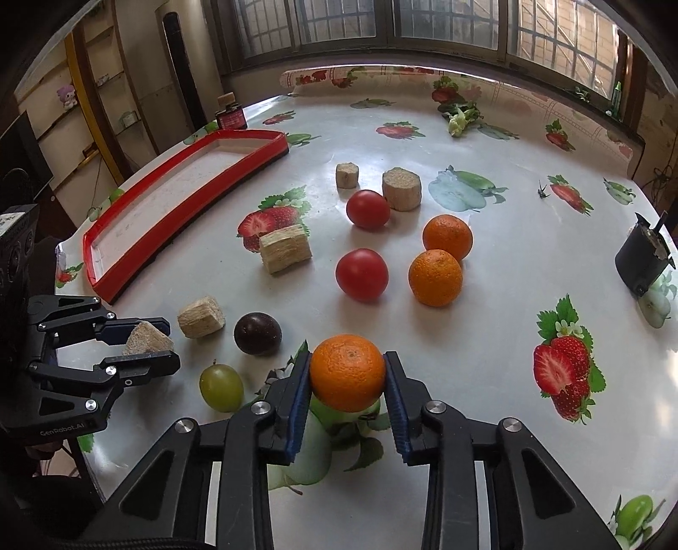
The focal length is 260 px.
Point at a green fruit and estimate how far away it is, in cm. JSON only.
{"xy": [221, 388], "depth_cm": 12.1}
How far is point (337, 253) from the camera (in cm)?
19.6
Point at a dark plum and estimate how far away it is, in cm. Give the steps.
Position in the image: (257, 333)
Opposite edges: (257, 312), (257, 356)
Span in pixels = 356 - 312 = 44 px
Physical span: about 2.5 cm
Distance from the camera = focal length * physical span / span in pixels = 260 * 2.5 / 44 = 14.8 cm
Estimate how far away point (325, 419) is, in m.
0.128
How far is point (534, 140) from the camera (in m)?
0.335
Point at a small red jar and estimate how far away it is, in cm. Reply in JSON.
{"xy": [231, 116], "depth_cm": 39.2}
